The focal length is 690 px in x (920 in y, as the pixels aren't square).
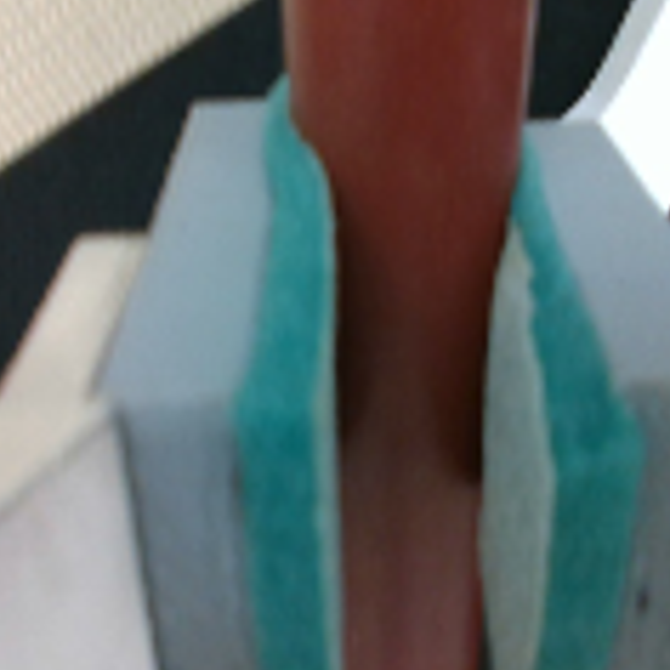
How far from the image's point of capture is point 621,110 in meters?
0.129

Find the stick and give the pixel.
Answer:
(405, 309)

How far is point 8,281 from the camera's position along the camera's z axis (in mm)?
143

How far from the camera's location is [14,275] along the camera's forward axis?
5.63 inches

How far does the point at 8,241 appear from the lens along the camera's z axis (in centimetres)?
14.1

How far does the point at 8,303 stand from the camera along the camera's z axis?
145mm
